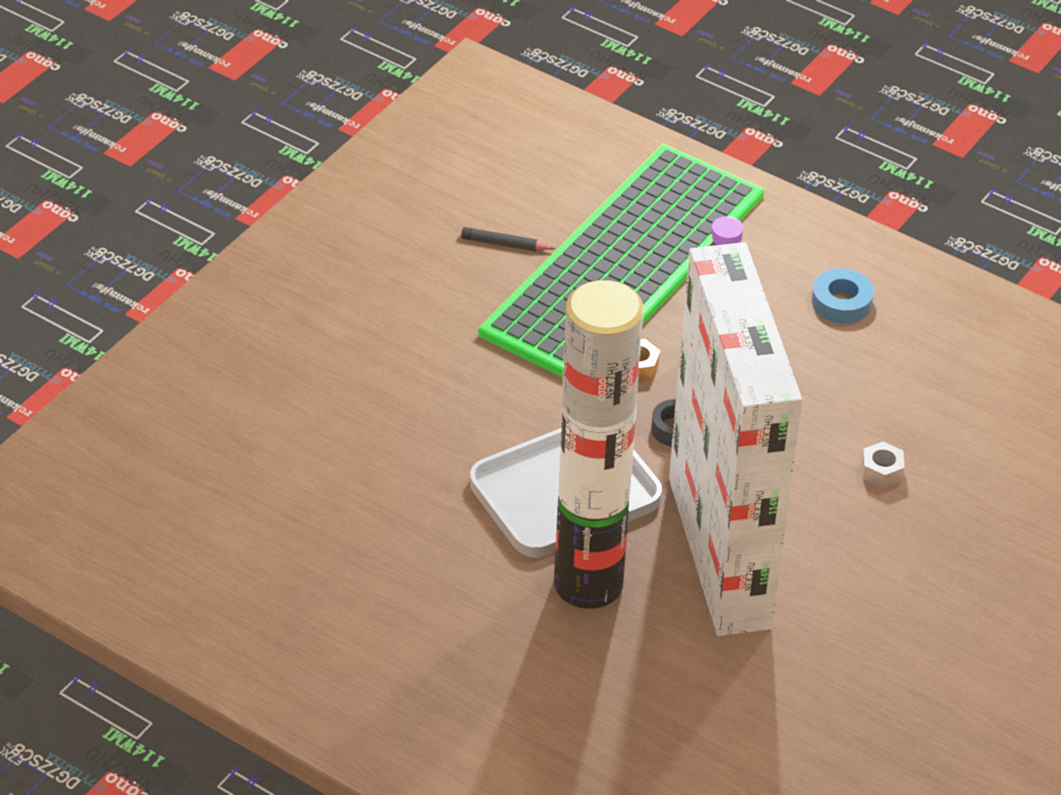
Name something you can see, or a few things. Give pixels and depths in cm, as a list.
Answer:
- can (590, 557): 266.2 cm

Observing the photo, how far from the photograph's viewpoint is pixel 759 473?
254.6 cm

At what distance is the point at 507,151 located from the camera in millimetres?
3179

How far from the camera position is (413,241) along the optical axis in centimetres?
307.2

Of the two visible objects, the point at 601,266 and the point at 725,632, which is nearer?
the point at 725,632

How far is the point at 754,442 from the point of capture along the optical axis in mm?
2516

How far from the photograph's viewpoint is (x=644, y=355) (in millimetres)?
2948

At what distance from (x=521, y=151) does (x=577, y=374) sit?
2.369ft

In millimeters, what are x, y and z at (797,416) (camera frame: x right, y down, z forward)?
(231, 16, 2503)

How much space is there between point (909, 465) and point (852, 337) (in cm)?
18.5

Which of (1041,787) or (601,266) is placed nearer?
(1041,787)

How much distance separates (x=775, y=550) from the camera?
2.626m

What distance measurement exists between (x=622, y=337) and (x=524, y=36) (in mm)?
2113

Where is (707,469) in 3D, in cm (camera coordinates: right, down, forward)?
(16.2, 6.6, 265.3)

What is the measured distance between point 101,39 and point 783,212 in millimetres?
1692

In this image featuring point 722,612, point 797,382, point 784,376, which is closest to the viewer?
point 784,376

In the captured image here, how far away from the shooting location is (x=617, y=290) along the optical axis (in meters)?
2.492

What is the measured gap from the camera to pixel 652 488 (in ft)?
9.267
